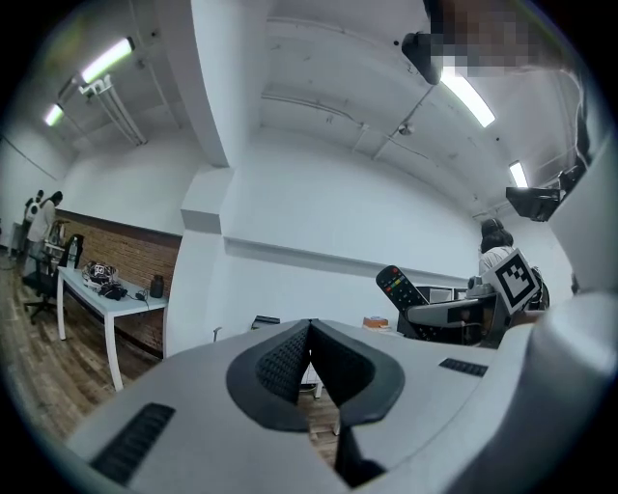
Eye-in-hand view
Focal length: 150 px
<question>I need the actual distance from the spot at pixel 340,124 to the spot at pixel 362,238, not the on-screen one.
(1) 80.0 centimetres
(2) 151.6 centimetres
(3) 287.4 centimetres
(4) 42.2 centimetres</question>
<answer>(2)</answer>
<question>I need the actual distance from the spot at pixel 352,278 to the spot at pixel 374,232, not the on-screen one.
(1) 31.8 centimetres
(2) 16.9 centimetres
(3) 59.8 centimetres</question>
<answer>(3)</answer>
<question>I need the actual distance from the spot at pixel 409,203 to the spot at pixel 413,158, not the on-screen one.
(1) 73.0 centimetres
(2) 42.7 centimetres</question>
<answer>(1)</answer>
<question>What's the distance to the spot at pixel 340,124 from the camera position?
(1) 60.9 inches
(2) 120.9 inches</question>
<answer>(1)</answer>
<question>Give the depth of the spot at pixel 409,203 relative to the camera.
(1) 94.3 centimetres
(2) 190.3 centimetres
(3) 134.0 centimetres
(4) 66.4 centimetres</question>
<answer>(2)</answer>
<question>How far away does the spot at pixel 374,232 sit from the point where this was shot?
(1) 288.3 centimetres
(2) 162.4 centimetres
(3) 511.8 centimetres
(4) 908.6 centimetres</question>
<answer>(2)</answer>
